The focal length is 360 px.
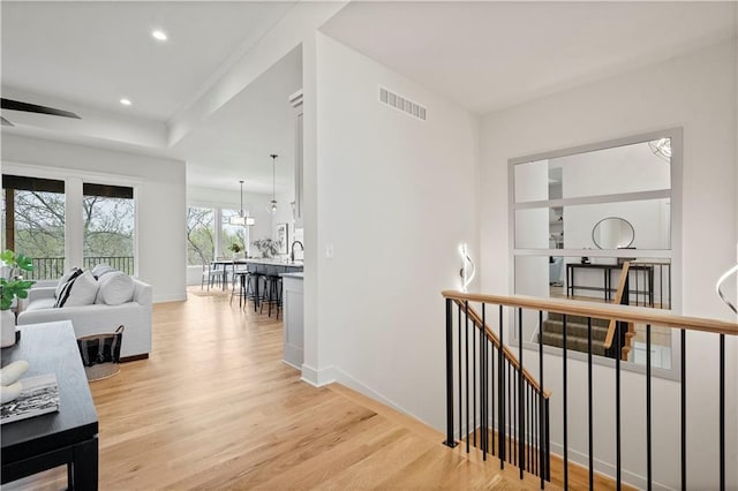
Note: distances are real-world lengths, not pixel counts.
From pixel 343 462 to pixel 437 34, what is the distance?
3.24 metres

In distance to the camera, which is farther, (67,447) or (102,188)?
(102,188)

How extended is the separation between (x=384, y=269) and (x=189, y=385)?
75.0 inches

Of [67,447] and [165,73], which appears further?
[165,73]

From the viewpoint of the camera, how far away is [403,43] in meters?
3.15

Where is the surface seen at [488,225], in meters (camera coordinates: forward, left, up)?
(4.91, -1.63, 0.28)

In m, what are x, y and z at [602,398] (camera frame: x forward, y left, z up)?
(3.79, -2.46, -1.61)

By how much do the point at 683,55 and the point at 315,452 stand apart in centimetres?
464

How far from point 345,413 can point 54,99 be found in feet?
19.7

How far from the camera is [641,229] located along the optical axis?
12.4 feet

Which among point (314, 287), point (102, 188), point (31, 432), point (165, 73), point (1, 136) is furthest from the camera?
point (102, 188)

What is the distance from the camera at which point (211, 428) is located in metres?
2.21

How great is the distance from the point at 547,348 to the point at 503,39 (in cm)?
338

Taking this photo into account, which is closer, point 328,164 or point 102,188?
point 328,164

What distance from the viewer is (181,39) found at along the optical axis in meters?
3.69

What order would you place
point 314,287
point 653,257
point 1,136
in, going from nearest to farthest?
point 314,287 → point 653,257 → point 1,136

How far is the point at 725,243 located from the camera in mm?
3197

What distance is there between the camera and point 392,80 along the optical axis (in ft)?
11.8

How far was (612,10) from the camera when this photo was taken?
2.79m

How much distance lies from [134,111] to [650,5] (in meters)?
6.54

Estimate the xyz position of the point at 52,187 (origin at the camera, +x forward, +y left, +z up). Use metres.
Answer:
(5.92, 5.20, 0.96)

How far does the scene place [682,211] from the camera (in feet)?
11.3

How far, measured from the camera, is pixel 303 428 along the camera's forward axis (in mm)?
2205
